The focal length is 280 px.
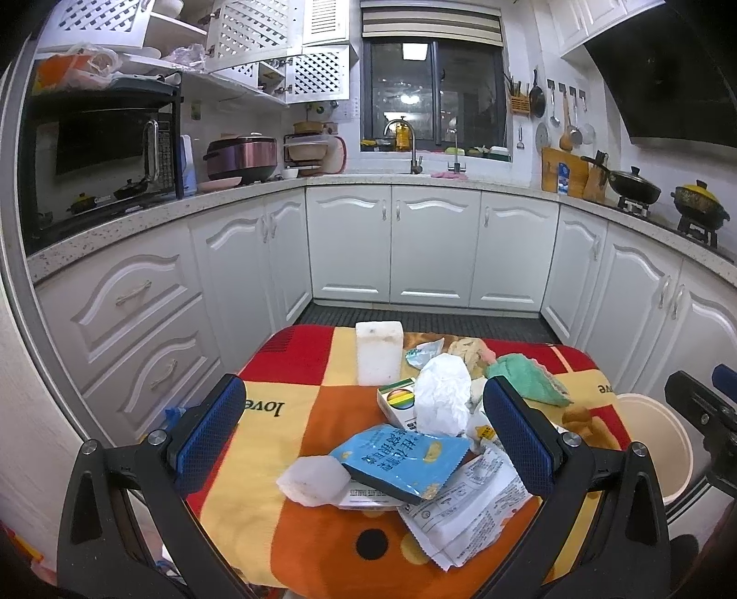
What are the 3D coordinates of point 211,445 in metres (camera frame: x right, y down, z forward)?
(-0.050, 0.047, 0.074)

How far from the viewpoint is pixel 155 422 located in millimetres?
492

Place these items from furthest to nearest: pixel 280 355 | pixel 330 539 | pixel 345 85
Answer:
pixel 345 85, pixel 280 355, pixel 330 539

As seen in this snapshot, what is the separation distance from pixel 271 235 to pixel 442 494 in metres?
1.10

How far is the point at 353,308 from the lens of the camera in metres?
1.66

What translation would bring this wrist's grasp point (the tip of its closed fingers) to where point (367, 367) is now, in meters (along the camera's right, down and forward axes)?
(0.004, 0.048, 0.218)

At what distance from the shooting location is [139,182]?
1.608 ft

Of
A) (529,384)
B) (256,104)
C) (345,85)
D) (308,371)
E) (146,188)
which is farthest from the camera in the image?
(345,85)

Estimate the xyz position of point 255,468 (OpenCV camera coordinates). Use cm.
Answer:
(-11.5, 17.6, 24.6)

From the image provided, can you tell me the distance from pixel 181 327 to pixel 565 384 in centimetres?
81.9

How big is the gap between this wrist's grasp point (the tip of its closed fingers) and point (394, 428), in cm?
15.1

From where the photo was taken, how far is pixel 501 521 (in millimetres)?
168

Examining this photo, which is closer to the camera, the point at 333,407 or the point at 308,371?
the point at 333,407

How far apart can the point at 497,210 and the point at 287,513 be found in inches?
58.02

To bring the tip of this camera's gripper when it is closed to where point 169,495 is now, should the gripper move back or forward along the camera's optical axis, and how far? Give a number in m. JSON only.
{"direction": "back", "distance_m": 0.088}

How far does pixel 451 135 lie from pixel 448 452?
210.5cm

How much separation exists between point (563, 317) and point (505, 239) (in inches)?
20.32

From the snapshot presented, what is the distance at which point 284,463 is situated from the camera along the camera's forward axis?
0.839ft

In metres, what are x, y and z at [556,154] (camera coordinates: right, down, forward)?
(1.149, -0.875, 1.241)

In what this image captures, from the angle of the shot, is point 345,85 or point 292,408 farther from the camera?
point 345,85

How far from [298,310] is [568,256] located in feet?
4.69

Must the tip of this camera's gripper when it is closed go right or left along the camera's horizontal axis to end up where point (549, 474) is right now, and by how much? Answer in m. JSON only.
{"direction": "right", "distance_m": 0.051}

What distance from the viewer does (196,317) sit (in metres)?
0.67

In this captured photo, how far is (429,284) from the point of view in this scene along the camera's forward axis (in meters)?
1.54

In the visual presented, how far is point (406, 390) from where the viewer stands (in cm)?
32.2

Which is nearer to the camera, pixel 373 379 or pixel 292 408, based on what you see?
pixel 292 408

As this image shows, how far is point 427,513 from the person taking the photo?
0.586 feet
